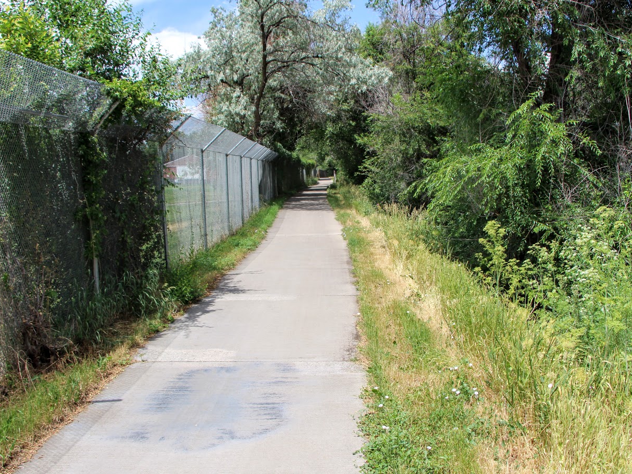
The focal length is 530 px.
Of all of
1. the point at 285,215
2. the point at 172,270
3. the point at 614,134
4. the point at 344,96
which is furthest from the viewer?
the point at 344,96

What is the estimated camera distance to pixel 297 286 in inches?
329

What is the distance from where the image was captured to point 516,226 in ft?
30.4

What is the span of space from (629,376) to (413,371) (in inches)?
62.4

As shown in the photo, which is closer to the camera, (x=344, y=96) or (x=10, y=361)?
(x=10, y=361)

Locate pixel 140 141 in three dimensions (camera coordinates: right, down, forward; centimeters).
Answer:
(-225, -122, 681)

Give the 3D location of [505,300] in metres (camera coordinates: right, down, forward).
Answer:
(1.98, 0.67, 5.56)

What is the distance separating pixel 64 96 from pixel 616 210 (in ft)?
25.7

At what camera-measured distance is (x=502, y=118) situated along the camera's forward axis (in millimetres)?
9628

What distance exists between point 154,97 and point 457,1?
6012mm

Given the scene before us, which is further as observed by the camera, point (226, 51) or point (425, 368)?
point (226, 51)

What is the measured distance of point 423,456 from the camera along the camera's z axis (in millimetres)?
3206

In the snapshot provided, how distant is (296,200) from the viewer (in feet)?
93.6

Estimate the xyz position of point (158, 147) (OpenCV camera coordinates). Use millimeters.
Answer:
(-2178, -1242, 7386)

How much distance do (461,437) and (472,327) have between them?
1671mm

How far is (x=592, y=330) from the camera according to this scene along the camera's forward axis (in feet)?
13.9

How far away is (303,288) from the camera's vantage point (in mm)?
8205

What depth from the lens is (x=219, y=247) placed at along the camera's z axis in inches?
457

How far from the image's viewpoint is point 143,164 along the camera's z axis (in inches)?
270

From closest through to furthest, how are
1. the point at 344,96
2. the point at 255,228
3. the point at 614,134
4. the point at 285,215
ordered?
the point at 614,134
the point at 255,228
the point at 285,215
the point at 344,96

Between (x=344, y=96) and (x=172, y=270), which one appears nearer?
(x=172, y=270)

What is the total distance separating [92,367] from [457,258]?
7674 millimetres

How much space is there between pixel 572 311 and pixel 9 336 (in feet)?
16.0
